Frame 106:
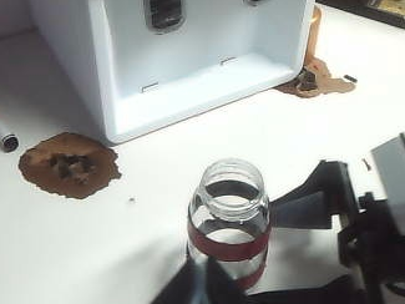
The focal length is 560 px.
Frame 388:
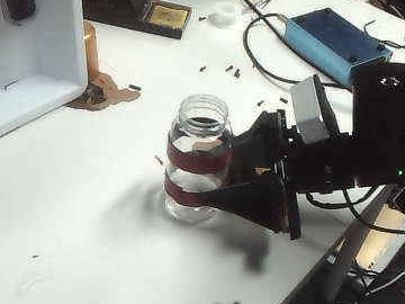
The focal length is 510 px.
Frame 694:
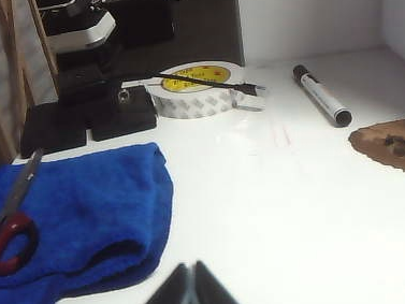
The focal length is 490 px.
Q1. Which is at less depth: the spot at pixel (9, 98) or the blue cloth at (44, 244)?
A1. the blue cloth at (44, 244)

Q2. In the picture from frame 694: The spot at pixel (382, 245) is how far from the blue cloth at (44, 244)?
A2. 24.5 cm

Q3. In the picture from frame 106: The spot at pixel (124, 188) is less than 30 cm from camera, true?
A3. no

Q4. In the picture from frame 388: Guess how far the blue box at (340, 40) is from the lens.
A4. 77.8 cm

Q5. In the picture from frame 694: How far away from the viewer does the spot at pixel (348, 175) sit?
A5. 41.5 cm

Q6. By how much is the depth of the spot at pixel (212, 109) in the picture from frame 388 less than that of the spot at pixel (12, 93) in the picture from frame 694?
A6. 156.8 cm

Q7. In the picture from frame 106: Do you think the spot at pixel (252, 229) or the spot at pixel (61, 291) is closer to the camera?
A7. the spot at pixel (252, 229)

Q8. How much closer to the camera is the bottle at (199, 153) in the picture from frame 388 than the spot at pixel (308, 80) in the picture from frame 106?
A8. 21.3 cm

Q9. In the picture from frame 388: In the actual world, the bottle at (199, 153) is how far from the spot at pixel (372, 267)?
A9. 71.6 cm

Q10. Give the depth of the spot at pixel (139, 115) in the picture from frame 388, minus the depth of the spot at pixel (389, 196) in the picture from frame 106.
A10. 27.7 cm

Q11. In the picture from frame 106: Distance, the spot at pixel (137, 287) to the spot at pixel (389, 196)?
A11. 23.6 cm

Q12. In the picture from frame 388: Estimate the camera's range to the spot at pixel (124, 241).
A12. 51.0 cm

